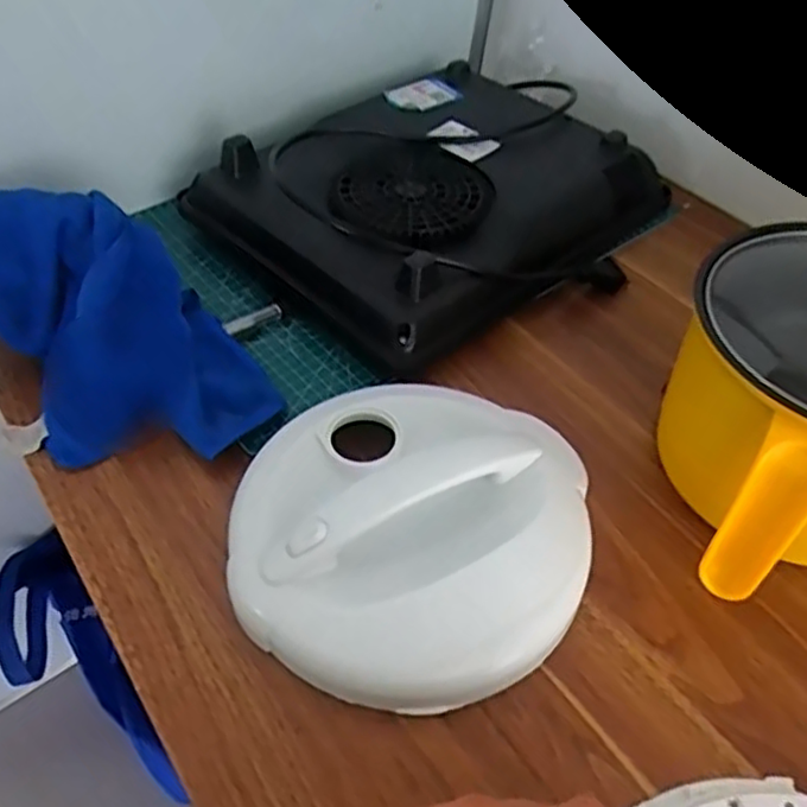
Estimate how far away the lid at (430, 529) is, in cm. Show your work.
Opposite edges: (226, 549), (591, 549)
Real size ≈ 20.6 cm
Size in the image = 591 - 226 = 365 px
Focal length ≈ 750 px
Depth = focal length * real size / size in the image = 750 * 20.6 / 365 = 42.3 cm
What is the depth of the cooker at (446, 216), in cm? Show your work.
Opposite edges: (178, 201), (667, 189)
Real size ≈ 41.4 cm
Size in the image = sqrt((667 - 178)^2 + (201 - 189)^2) = 489 px
Depth = focal length * real size / size in the image = 750 * 41.4 / 489 = 63.5 cm
